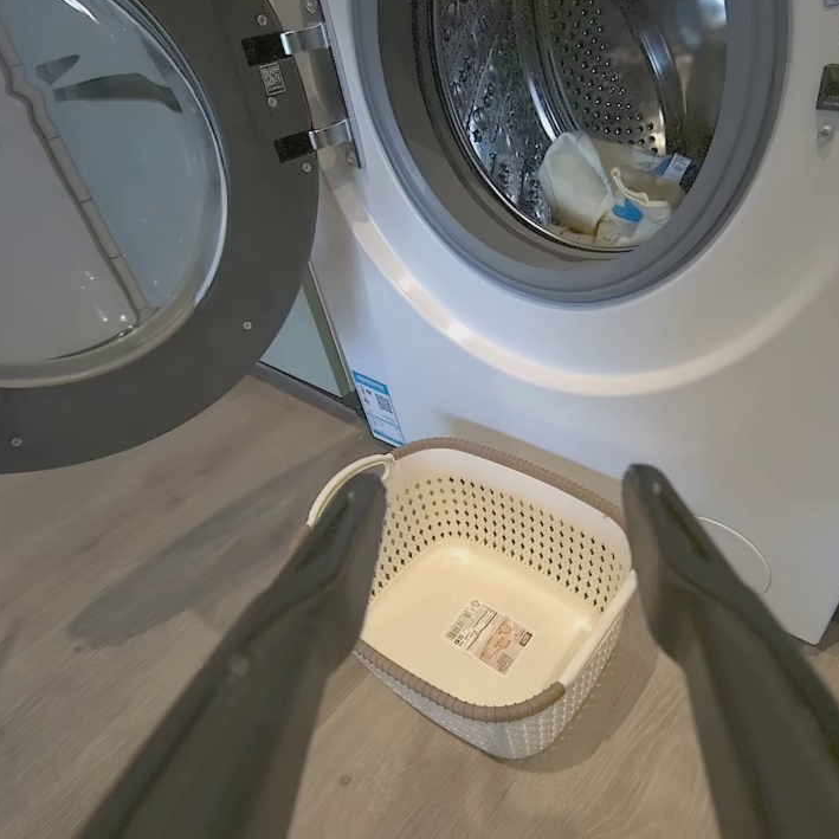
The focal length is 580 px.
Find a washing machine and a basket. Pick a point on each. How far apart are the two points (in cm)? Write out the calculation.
Washing machine: at (66, 166), depth: about 40.8 cm
Basket: at (503, 586), depth: about 64.5 cm
Difference in the image plane: about 48.7 cm
Depth difference = 64.5 - 40.8 = 23.7 cm
Distance = sqrt(difference in the image plane^2 + depth difference^2) = sqrt(48.7^2 + 23.7^2) = 54.2 cm
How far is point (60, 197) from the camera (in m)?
0.414
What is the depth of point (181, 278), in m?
0.483
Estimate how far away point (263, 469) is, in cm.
86.3
